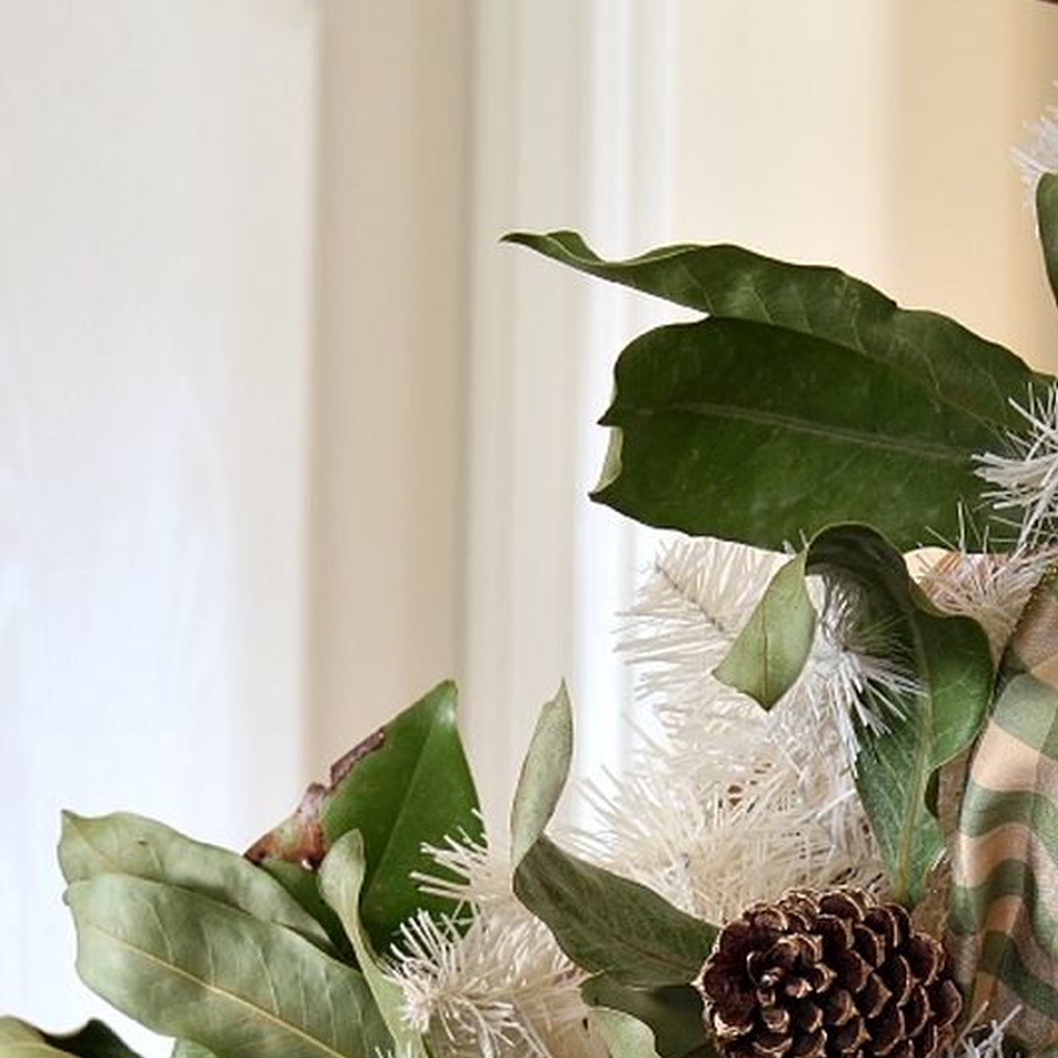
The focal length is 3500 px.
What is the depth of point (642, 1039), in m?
0.87
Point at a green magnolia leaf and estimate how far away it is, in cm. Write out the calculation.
Position in the image: (817, 317)
Endpoints: (509, 236), (1029, 385)
Size in pixels = √((1029 − 509)² + (385 − 236)²) = 541 px
True size ≈ 13.2 cm
Depth = focal length × true size / size in pixels = 3500 × 13.2 / 541 = 85.4 cm
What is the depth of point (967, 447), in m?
0.87
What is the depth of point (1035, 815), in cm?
86.1
